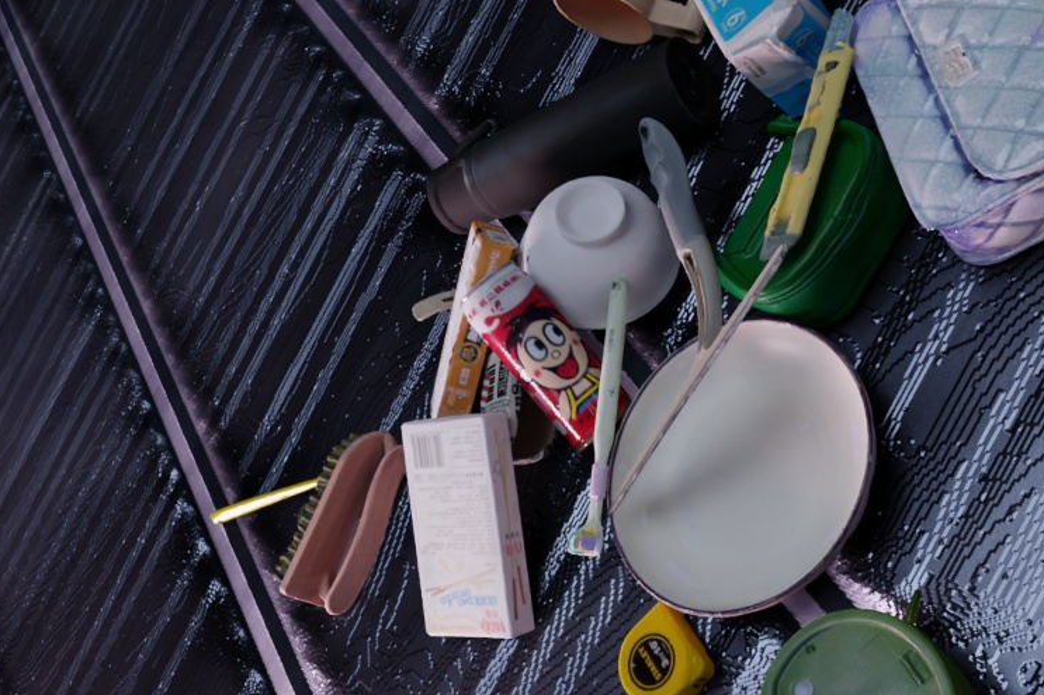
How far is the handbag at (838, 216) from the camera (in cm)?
82.6
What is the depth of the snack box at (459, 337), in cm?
96.4
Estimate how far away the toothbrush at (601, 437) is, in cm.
85.2
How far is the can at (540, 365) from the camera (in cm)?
89.0
